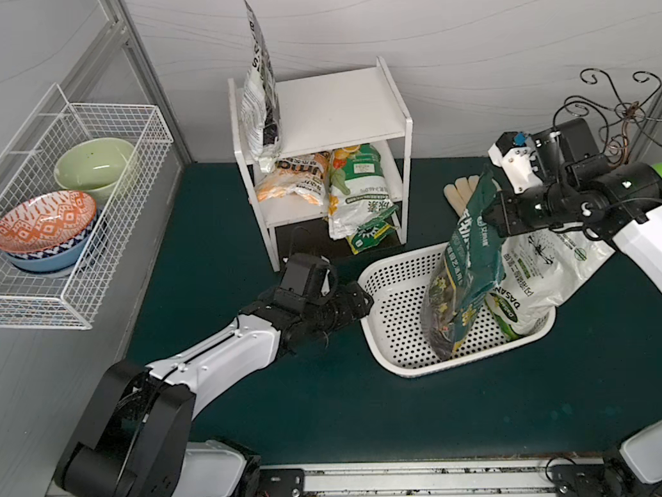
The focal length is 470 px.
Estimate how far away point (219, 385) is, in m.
0.518
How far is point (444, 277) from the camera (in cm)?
82.0
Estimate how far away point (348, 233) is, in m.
0.857
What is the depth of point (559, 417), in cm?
82.7
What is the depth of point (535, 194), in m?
0.629
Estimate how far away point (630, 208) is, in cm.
48.8
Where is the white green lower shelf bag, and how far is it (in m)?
(359, 193), 0.889 m
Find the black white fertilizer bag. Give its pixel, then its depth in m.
(260, 125), 0.688 m
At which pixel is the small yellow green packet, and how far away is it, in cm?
(363, 239), 102.5 cm
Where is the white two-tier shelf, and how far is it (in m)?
(344, 109), 0.888 m
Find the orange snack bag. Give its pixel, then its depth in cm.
(307, 177), 86.1 cm
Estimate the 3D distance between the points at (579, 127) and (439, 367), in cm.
46.8
